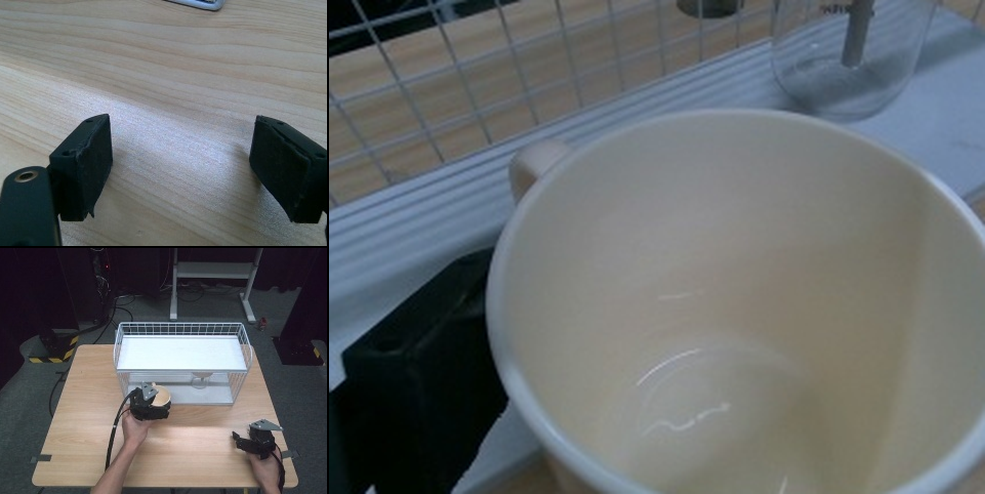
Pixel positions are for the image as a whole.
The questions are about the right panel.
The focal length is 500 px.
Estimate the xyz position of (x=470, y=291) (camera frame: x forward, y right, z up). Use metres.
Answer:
(0.078, -0.028, -0.007)

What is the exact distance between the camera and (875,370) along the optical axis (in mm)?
99

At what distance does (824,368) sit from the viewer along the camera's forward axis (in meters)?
0.120

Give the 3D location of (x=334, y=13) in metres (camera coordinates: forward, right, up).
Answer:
(1.085, -0.680, 0.495)

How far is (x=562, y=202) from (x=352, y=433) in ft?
0.150

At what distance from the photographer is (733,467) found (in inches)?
4.54

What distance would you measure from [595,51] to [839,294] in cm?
26.2

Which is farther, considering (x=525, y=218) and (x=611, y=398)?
(x=611, y=398)

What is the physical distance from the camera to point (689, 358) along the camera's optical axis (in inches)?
5.45

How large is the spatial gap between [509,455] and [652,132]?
0.121m

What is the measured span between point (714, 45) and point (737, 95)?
7.5cm

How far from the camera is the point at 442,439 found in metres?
0.071

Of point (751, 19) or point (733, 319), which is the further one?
point (751, 19)

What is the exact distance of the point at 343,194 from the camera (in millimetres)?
264

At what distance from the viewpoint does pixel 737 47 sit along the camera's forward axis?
30.2 centimetres

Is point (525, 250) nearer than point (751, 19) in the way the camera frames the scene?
Yes

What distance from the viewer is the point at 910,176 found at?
88mm
